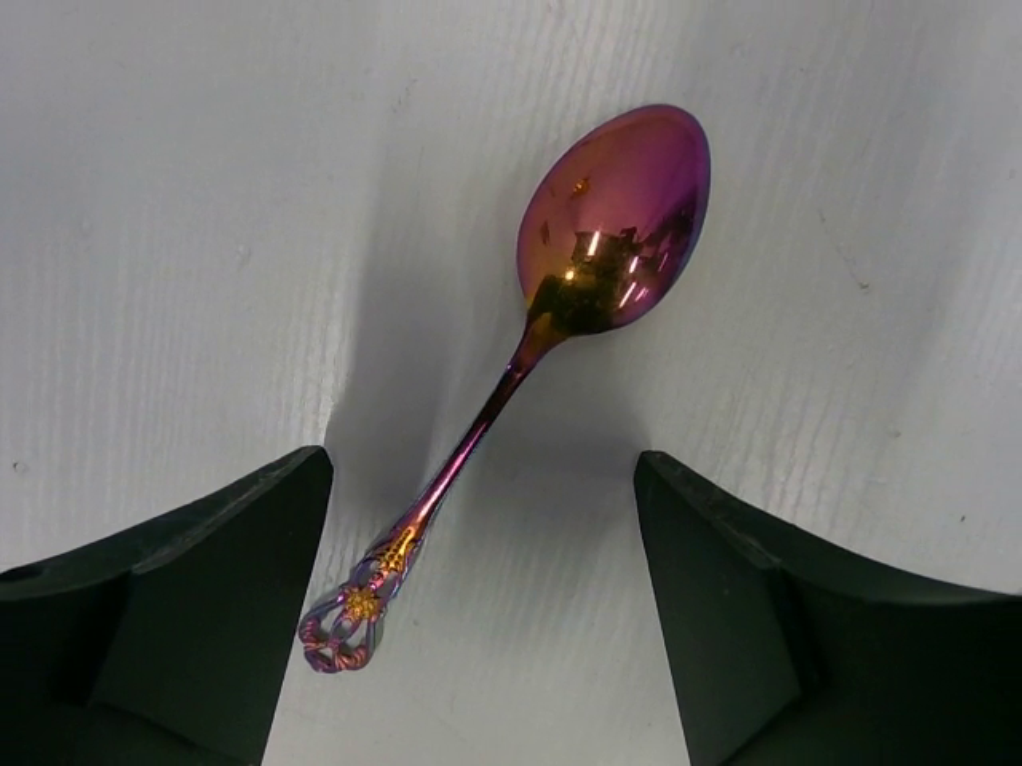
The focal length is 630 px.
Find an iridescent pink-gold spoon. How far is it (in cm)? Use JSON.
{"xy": [612, 222], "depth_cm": 12.5}
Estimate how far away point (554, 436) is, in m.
0.15
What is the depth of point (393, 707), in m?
0.17
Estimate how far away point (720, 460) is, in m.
0.15
